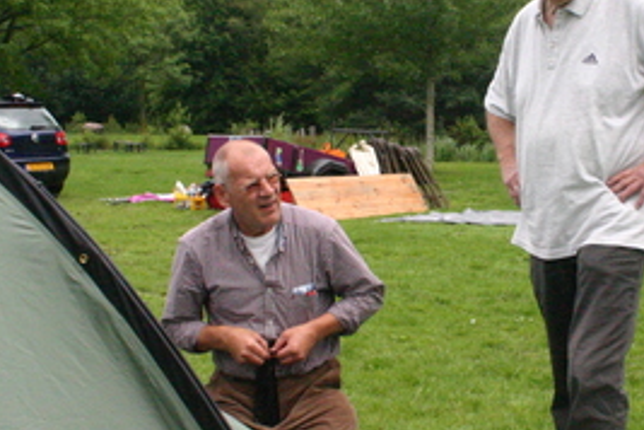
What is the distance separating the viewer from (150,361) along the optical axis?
2.71 meters

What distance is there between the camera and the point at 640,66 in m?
3.05

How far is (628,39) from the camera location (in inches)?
120

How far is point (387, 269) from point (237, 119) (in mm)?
36630

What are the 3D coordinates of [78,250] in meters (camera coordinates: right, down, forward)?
(-0.60, 0.08, 2.72)

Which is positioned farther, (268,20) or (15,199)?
(268,20)

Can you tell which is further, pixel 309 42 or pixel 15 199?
pixel 309 42

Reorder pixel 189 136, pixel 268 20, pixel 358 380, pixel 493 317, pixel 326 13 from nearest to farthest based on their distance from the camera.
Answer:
pixel 358 380
pixel 493 317
pixel 326 13
pixel 268 20
pixel 189 136

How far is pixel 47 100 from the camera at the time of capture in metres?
45.8

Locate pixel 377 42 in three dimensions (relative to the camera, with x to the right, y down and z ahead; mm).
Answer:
(1055, -3279, 20017)

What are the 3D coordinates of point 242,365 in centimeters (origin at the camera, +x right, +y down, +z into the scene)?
(-25, 49, 354)

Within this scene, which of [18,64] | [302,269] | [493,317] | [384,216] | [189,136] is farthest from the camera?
[189,136]

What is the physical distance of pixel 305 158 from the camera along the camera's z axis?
15.6 meters

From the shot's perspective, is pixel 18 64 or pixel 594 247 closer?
pixel 594 247

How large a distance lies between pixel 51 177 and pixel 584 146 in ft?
45.5

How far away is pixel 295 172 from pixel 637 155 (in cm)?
1253

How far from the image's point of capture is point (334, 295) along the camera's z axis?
3.61 metres

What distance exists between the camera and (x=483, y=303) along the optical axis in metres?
7.40

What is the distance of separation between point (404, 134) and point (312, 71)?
8.25 metres

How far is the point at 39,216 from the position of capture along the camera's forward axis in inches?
107

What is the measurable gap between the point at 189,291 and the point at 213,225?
229 millimetres

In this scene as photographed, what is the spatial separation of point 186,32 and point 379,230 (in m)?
33.6

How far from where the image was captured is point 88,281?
273 centimetres
